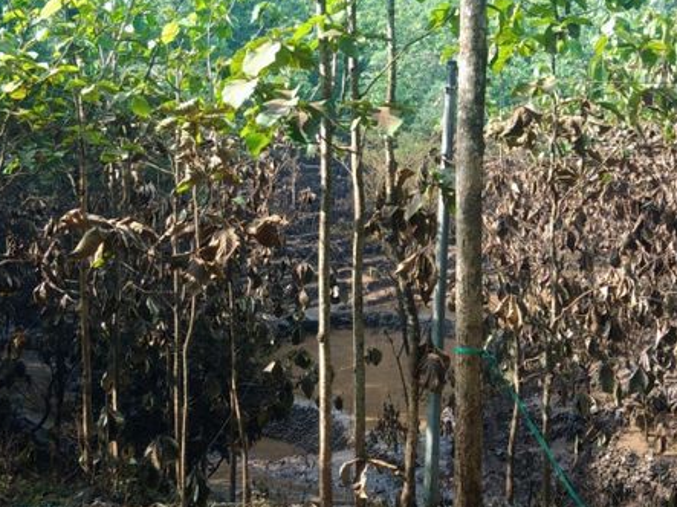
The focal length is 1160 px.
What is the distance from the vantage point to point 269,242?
557 cm

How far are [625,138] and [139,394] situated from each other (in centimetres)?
429

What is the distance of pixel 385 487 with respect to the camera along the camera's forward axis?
10777 mm

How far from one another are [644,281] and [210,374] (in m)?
3.33

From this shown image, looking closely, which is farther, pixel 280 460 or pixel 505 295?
pixel 280 460

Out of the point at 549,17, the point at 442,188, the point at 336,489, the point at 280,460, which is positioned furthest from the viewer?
the point at 280,460

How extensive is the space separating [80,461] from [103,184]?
2643 millimetres

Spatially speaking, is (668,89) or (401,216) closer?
(401,216)

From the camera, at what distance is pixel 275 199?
1277cm

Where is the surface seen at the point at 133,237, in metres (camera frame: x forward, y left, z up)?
(6.11, 1.06, 0.08)

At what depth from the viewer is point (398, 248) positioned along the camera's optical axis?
17.9 feet

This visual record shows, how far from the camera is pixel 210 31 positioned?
8.65 meters

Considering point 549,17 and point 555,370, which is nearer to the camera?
point 549,17

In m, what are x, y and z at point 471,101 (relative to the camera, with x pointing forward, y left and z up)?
(4.01, -0.46, 0.53)

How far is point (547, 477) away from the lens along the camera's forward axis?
716cm

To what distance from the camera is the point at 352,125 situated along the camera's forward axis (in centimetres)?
509

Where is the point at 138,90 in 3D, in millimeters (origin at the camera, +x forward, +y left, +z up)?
(7345, 1249, 1020)

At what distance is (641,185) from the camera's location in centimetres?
761

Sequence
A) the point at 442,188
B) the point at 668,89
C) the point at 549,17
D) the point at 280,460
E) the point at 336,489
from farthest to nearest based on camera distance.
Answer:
the point at 280,460, the point at 336,489, the point at 668,89, the point at 549,17, the point at 442,188

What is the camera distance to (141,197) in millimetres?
7972

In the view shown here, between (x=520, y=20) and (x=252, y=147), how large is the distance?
74.7 inches

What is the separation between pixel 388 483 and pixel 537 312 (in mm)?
3512

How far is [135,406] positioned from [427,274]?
188 inches
